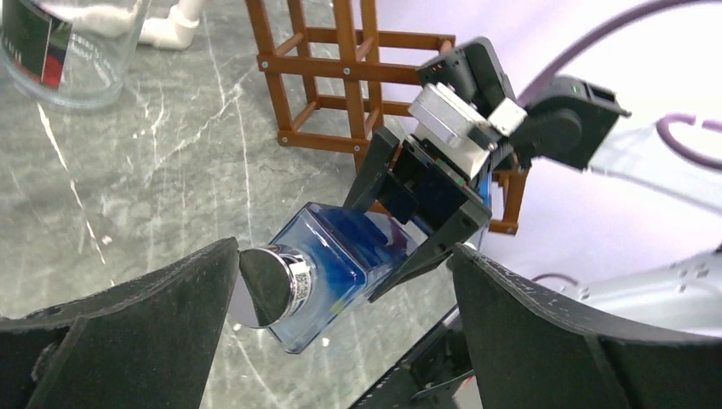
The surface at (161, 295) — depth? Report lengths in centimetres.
~9.1 centimetres

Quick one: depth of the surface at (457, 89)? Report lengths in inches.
~12.4 inches

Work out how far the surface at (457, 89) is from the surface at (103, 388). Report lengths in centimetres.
~30.9 centimetres

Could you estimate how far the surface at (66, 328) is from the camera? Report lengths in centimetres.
~6.3 centimetres

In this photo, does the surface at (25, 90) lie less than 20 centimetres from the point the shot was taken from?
no

